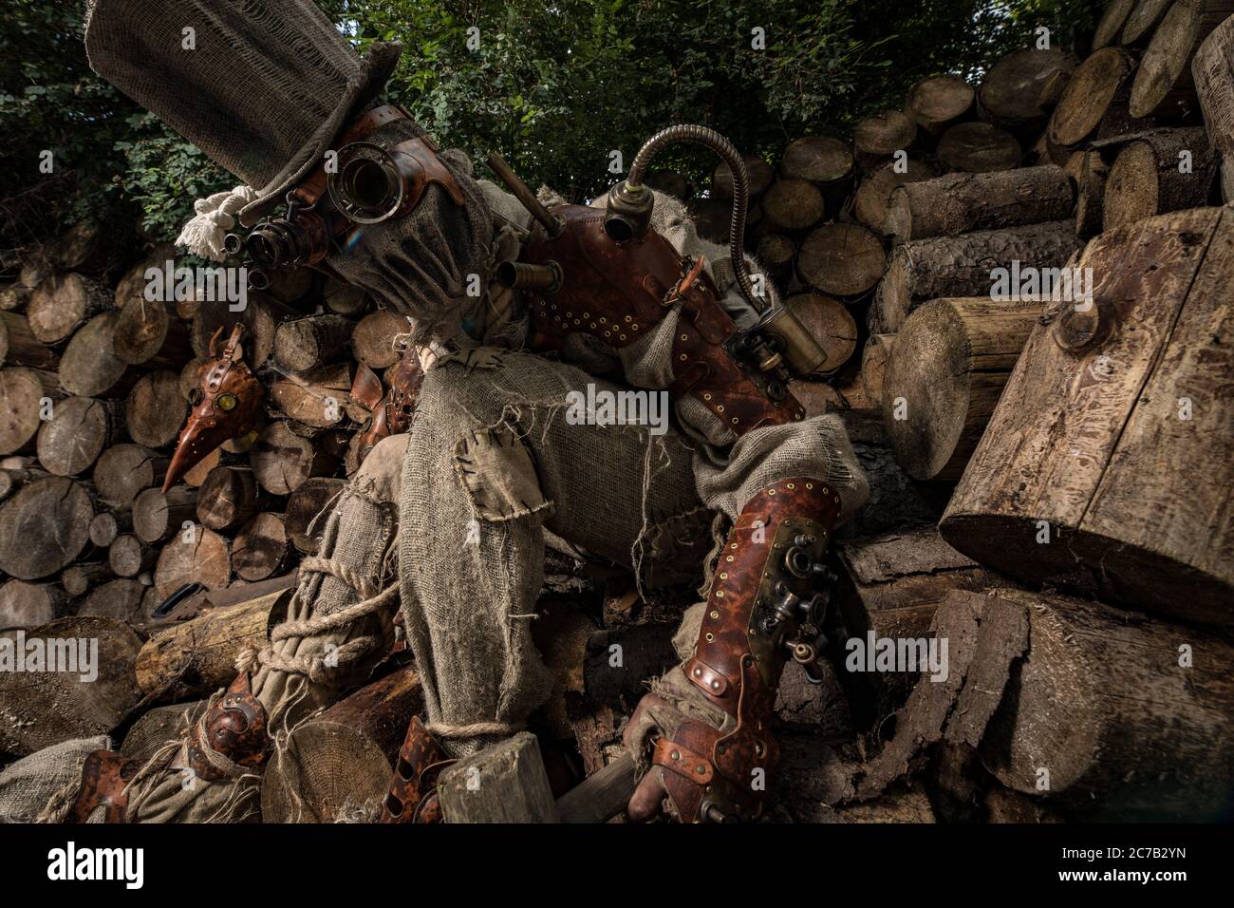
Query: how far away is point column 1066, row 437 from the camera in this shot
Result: roughly 84.6 centimeters
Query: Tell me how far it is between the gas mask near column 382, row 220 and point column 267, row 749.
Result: roughly 68.6 centimeters
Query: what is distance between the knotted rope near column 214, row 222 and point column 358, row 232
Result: roughly 21.4 centimeters
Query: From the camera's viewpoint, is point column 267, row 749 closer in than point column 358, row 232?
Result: no
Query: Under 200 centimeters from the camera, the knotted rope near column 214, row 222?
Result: yes
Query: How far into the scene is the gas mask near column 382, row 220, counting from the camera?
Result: roughly 84.2 centimeters
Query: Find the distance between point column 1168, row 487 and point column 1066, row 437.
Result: roughly 11.3 centimeters
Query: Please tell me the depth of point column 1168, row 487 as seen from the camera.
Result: roughly 75.7 centimeters
